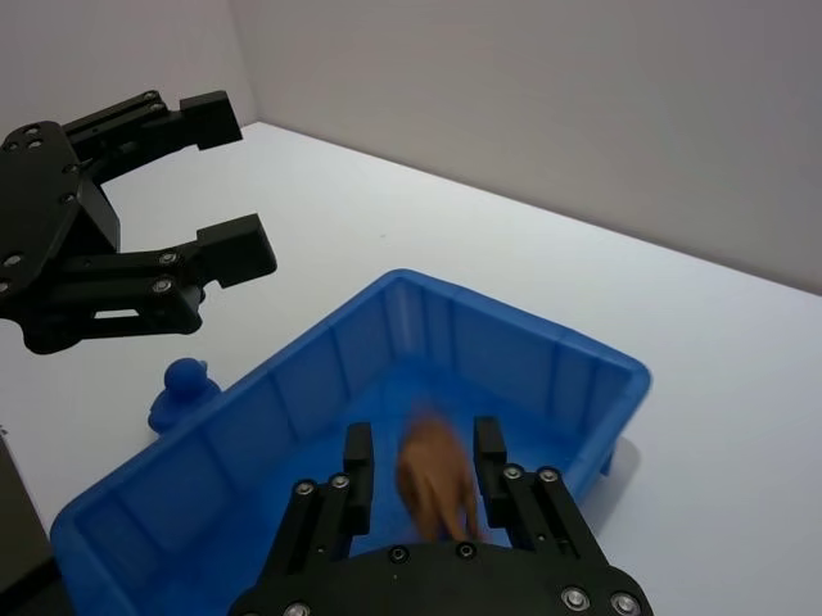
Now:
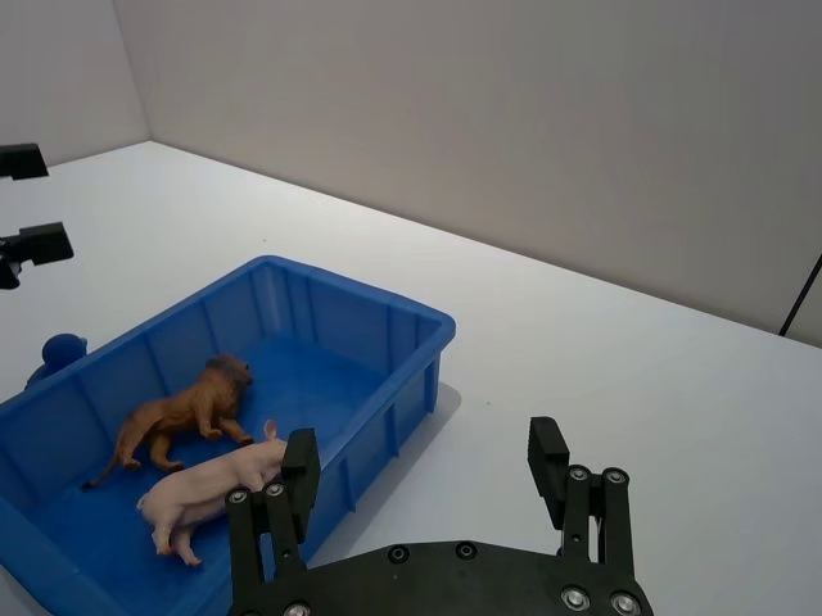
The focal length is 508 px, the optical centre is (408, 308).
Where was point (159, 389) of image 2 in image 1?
[288, 434]
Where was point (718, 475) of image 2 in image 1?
out of view
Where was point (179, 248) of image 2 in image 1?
[294, 245]
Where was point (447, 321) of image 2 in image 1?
[640, 370]
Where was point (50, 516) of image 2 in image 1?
[178, 577]
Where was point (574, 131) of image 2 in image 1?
[793, 100]
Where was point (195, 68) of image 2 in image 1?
[306, 43]
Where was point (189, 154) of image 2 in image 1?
[298, 136]
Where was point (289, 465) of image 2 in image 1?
on the gripper
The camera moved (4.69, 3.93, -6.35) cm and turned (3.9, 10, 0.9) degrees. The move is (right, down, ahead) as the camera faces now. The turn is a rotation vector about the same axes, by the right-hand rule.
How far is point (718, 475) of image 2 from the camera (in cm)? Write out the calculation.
Match in image 1: out of view, so can't triangulate
Depth by eye: about 32.0 cm
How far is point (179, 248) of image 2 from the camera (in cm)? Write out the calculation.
Match in image 1: (294, 245)
Lens distortion: small
With the camera's turn undone = (294, 245) rotated by (-3.9, -10, -0.9) degrees = (196, 280)
Disparity in y = 280 - 248 = 32 px
Pixels from centre = 280 - 308 = -28 px
Depth = (focal length * move down - pixels from centre * move ahead) / disparity = (508 * 3.93 - (-28) * (-6.35)) / 32 = (1996.44 - 177.8) / 32 = 1818.64 / 32 = 56.8 cm
